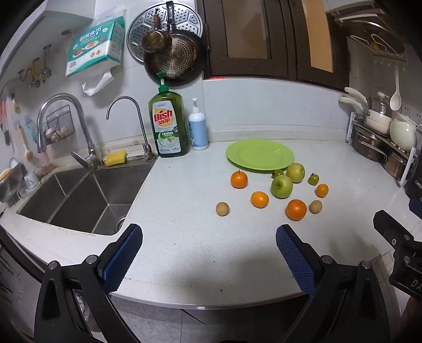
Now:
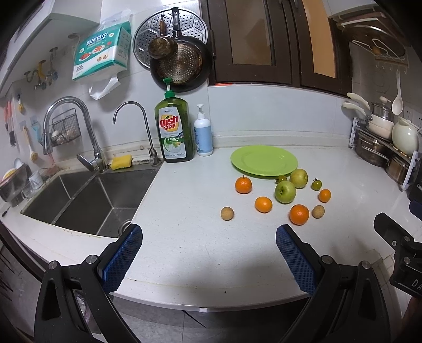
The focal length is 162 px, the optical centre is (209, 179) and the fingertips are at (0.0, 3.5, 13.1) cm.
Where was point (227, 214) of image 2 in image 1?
[222, 209]
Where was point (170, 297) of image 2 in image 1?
[165, 296]
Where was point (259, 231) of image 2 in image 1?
[255, 227]
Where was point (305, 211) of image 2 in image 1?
[302, 206]
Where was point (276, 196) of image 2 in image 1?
[272, 191]
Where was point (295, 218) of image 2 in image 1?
[292, 214]
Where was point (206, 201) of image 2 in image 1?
[201, 196]
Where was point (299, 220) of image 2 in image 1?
[296, 216]
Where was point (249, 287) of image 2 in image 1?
[246, 285]
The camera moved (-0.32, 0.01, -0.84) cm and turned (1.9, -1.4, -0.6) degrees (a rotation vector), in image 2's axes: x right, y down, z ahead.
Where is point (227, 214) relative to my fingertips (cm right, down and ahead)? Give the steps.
Match in image 1: (222, 209)
Lens distortion: small
Corrected for the turn = (222, 209) rotated by (-1.9, 1.4, 0.6) degrees = (226, 215)
Shift in x = 226 − 227 = -1 px, too small to triangulate
Depth by eye ≈ 31.2 cm
Right of the camera = (x − centre x) × depth ÷ focal length = (227 − 209) × 31.2 ÷ 162 = 3.5 cm
Down from the camera = (y − centre y) × depth ÷ focal length = (214 − 179) × 31.2 ÷ 162 = 6.7 cm
Offset = (right, down, depth) − fingertips = (3.5, 6.7, 31.2) − (0.0, 3.5, 13.1) = (3.5, 3.2, 18.1) cm
Would closing now pinch that exact spot? no
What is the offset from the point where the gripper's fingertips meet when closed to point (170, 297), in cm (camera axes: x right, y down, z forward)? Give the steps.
Match in image 1: (165, 296)
Lens distortion: too large to triangulate
Depth by eye ≈ 19.0 cm
Right of the camera ≈ -5.7 cm
Down from the camera ≈ 17.5 cm
Offset = (right, down, depth) − fingertips = (-5.7, 17.5, 19.0) − (0.0, 3.5, 13.1) = (-5.7, 14.0, 5.9) cm
Would closing now pinch that exact spot? no
